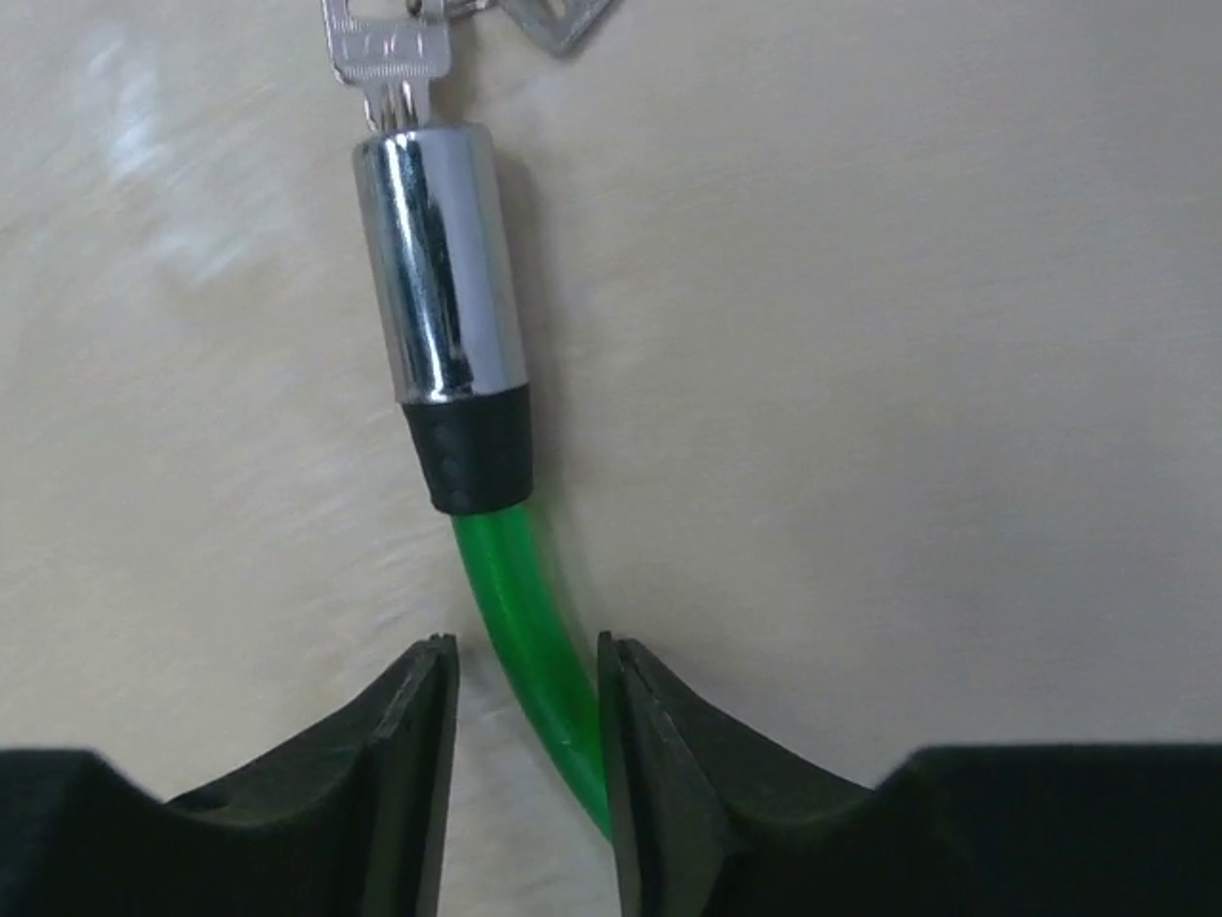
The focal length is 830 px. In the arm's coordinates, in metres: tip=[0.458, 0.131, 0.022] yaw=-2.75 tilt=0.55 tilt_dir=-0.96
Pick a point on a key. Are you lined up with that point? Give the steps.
Key: pixel (382, 50)
Going straight down, the gripper lands at: (525, 672)
Gap right in the picture ≈ -0.021 m
Gap up in the picture ≈ 0.102 m
Picture right, in the arm's axes = (cos(yaw), sin(yaw)) = (cos(-2.75), sin(-2.75)) = (-0.924, -0.382)
Picture up, in the arm's axes = (-sin(yaw), cos(yaw)) = (0.382, -0.924)
Move = gap right × picture right + gap up × picture up = -0.021 × (-0.924, -0.382) + 0.102 × (0.382, -0.924) = (0.058, -0.086) m
New position = tip + move = (0.458, 0.131) + (0.058, -0.086) = (0.516, 0.045) m
Distance to move = √(0.058² + (-0.086)²) = 0.104 m
Lined up (within 0.02 m)? 0.104 ≥ 0.02, so no
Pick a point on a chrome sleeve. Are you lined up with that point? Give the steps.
Chrome sleeve: pixel (442, 268)
Going straight down, the gripper lands at: (525, 672)
Gap right in the picture ≈ -0.010 m
Gap up in the picture ≈ 0.069 m
Picture right, in the arm's axes = (cos(yaw), sin(yaw)) = (cos(-2.75), sin(-2.75)) = (-0.924, -0.382)
Picture up, in the arm's axes = (-sin(yaw), cos(yaw)) = (0.382, -0.924)
Move = gap right × picture right + gap up × picture up = -0.010 × (-0.924, -0.382) + 0.069 × (0.382, -0.924) = (0.036, -0.060) m
New position = tip + move = (0.458, 0.131) + (0.036, -0.060) = (0.494, 0.071) m
Distance to move = √(0.036² + (-0.060)²) = 0.070 m
Lined up (within 0.02 m)? 0.070 ≥ 0.02, so no
